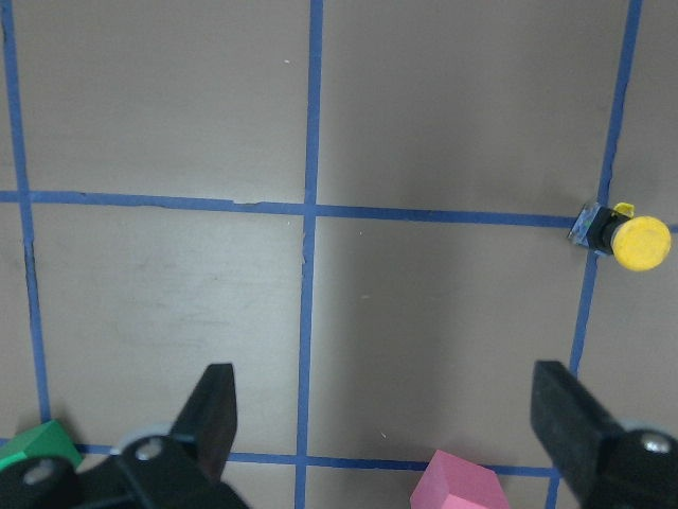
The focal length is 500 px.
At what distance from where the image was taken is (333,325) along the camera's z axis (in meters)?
0.434

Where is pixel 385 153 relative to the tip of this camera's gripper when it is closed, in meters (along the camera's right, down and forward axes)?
(0.019, -0.119, 0.240)

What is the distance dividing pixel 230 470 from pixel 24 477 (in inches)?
16.37

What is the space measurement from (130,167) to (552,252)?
35.7 cm

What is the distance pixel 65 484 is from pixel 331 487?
42.1 cm

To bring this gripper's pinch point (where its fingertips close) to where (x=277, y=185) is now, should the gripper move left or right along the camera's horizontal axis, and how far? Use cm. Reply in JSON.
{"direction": "left", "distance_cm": 6.9}

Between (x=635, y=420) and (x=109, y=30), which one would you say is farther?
(x=635, y=420)

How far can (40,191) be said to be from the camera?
0.410m

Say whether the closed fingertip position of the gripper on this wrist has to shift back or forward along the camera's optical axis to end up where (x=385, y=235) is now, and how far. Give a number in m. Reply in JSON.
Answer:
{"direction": "forward", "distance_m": 0.256}

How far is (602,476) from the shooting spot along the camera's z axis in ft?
0.269

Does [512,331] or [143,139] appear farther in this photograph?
[512,331]

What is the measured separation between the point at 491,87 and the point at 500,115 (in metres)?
0.023

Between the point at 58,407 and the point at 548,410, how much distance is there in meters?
0.467

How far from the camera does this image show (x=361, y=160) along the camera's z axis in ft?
1.316

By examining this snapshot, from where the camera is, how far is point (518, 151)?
39.8 centimetres

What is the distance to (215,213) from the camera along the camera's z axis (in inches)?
16.25

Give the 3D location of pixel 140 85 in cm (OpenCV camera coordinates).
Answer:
(-16.3, -13.2, 39.0)

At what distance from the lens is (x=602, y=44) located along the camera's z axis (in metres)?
0.379

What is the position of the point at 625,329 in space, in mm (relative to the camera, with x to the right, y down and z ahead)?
(243, 67, 432)

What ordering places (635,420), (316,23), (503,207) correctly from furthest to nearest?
(635,420) → (503,207) → (316,23)

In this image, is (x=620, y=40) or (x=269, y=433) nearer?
(x=620, y=40)

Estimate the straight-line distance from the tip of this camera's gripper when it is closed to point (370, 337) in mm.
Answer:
280

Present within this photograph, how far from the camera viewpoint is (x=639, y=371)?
0.441 m

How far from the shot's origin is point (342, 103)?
1.283ft

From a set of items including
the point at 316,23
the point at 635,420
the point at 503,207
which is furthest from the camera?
the point at 635,420

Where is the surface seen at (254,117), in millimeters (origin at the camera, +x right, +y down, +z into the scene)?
(-74, -108, 395)

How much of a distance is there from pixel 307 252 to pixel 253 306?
0.068 meters
